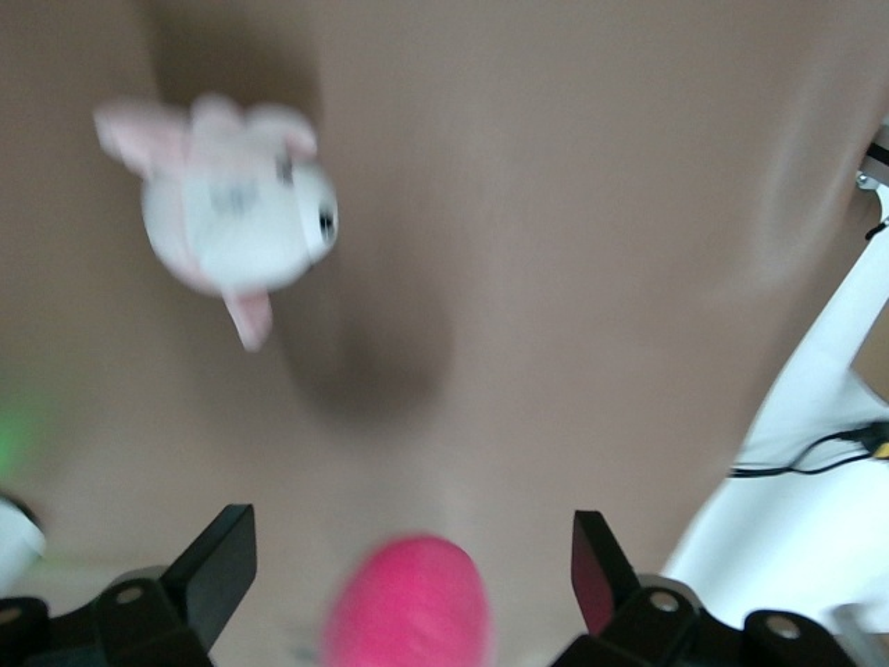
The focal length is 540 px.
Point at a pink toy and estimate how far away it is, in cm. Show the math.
Pixel: (239, 202)
Edge pixels: (150, 242), (313, 161)
Span in pixels = sqrt((313 - 150)**2 + (242 - 161)**2) = 182 px
True span ~ 12.3 cm
Distance = focal length * true span / span in pixels = 540 * 12.3 / 182 = 36.5 cm
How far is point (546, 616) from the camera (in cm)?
95.4
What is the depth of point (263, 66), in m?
0.391
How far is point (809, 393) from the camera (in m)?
0.653
